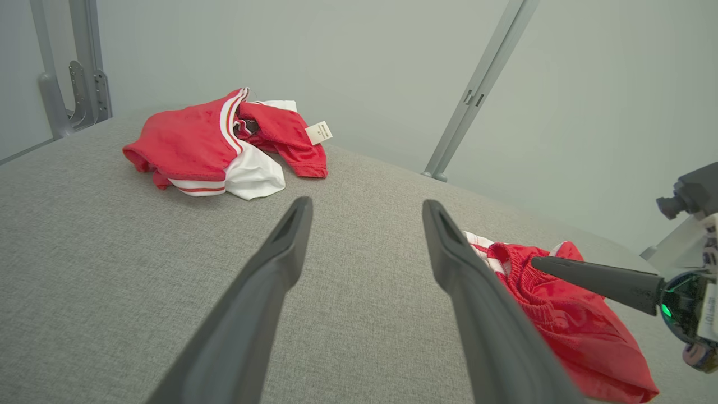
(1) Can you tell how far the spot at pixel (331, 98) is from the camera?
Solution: Approximately 0.714 metres.
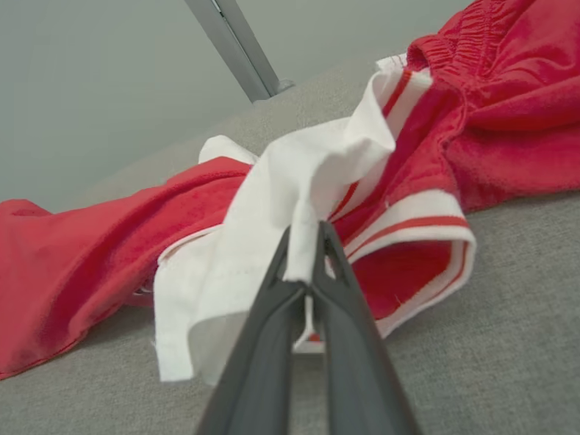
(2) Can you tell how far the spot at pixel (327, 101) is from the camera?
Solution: Approximately 0.295 metres.
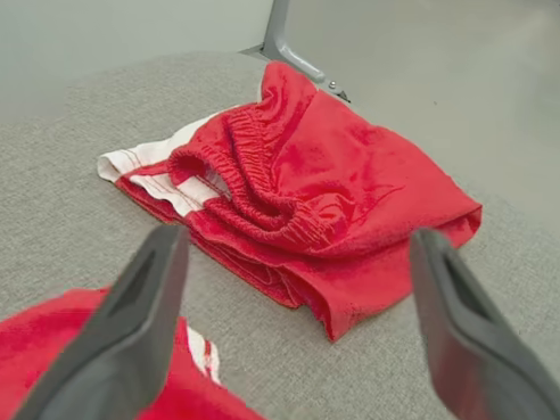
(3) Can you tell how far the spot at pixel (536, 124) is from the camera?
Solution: Approximately 1.422 metres.
